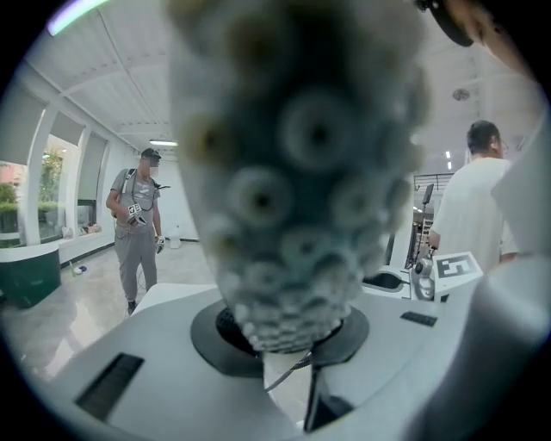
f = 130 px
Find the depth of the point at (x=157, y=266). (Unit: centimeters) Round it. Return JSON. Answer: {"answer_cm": 194}
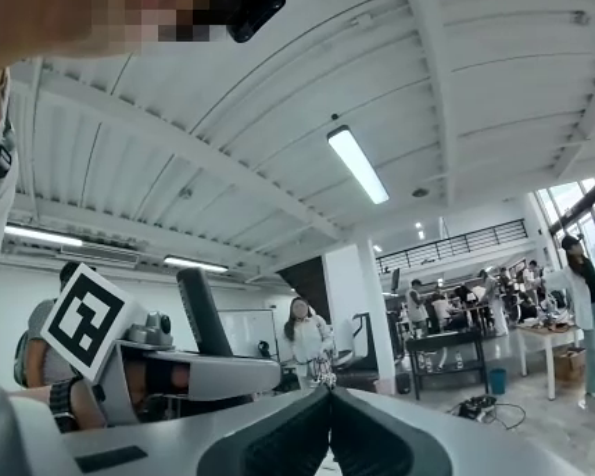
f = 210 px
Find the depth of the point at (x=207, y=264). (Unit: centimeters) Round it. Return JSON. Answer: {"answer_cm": 358}
